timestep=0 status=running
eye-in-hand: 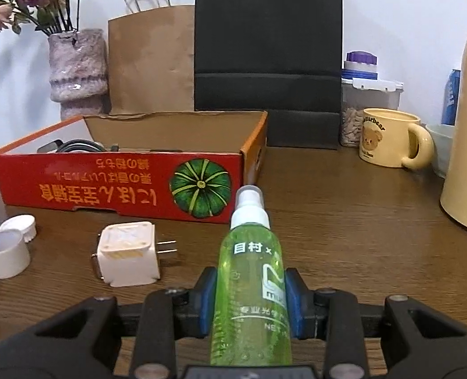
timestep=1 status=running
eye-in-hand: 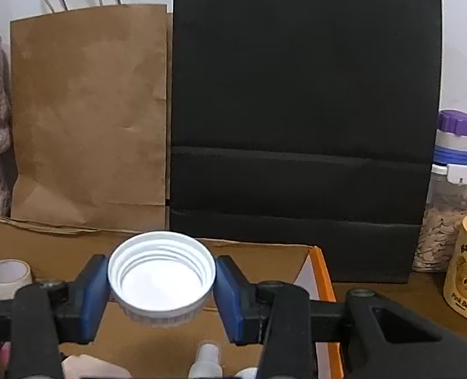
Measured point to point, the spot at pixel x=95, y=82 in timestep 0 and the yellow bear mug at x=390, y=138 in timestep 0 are 58 cm apart.
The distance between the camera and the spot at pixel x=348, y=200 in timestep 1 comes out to 39 cm.
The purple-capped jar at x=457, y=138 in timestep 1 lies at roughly 38 cm from the camera.
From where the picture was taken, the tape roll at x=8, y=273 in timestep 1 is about 34 cm away.
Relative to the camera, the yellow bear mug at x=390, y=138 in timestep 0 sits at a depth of 45 cm.
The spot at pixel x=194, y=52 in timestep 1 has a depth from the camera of 36 cm.
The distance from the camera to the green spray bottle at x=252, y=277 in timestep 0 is 12 cm.
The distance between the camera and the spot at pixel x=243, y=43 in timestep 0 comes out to 53 cm.
